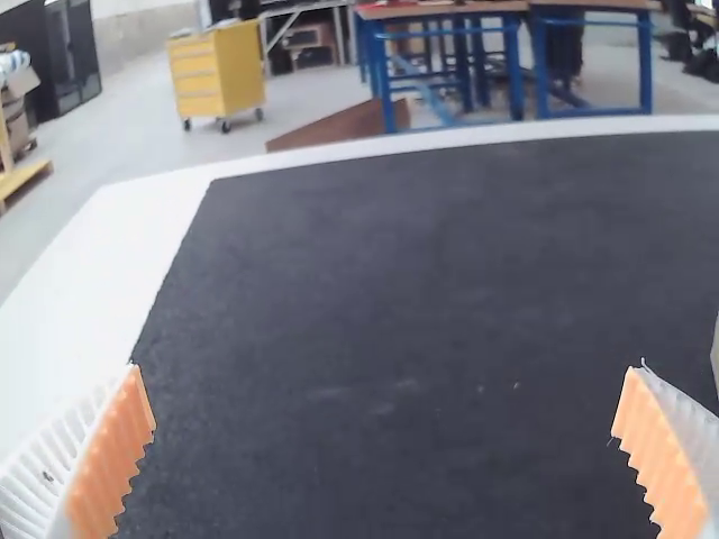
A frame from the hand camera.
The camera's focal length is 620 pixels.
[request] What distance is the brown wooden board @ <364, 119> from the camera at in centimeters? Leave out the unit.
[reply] 307.8
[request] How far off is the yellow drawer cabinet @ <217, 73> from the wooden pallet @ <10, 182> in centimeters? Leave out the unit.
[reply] 181.8
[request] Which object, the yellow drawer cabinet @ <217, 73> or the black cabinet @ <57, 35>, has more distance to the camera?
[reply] black cabinet
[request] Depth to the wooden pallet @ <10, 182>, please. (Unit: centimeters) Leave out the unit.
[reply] 378.5
